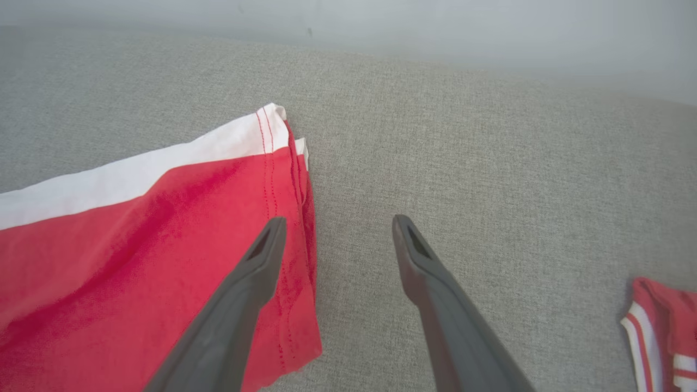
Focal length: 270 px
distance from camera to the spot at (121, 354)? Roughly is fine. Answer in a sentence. The spot at (121, 354) is at a depth of 141mm.
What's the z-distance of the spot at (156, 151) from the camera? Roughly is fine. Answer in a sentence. Relative to the camera, the spot at (156, 151) sits at a depth of 196mm.
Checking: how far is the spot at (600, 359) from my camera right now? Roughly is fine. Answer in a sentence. From where the picture was taken, the spot at (600, 359) is about 142mm away.
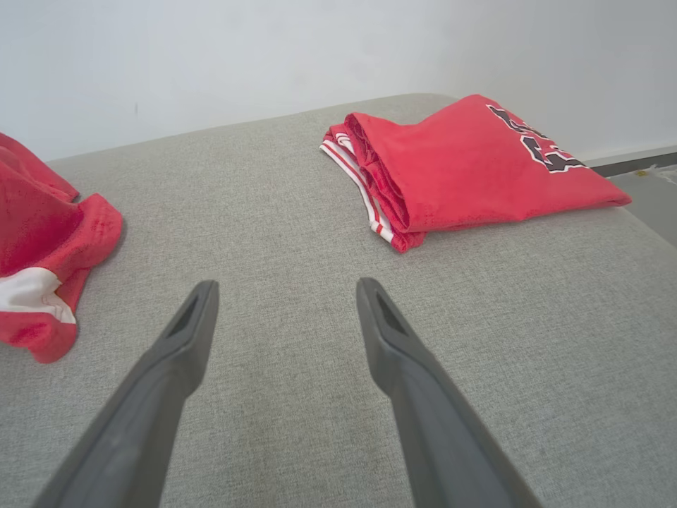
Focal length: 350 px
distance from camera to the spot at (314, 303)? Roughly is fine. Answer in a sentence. The spot at (314, 303) is at a depth of 222mm.
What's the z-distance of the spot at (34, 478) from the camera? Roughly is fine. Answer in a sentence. Relative to the camera, the spot at (34, 478) sits at a depth of 148mm.
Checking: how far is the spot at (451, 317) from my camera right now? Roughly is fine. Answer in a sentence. From where the picture was taken, the spot at (451, 317) is about 219mm away.
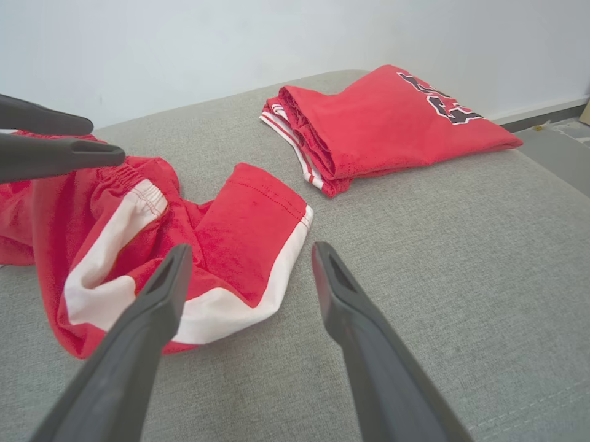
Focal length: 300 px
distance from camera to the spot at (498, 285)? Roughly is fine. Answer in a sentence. The spot at (498, 285) is at a depth of 207mm.
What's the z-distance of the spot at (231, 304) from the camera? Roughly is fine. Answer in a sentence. Relative to the camera, the spot at (231, 304) sits at a depth of 165mm.
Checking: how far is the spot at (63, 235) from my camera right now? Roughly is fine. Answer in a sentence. From where the picture was taken, the spot at (63, 235) is about 167mm away.
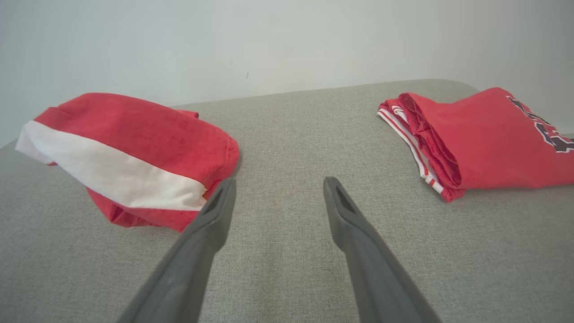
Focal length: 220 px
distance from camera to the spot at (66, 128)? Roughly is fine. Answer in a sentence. The spot at (66, 128) is at a depth of 155mm.
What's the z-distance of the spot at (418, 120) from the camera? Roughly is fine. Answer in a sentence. Relative to the camera, the spot at (418, 120) sits at a depth of 260mm.
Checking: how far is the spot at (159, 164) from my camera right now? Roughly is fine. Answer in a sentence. From where the picture was taken, the spot at (159, 164) is about 190mm away.
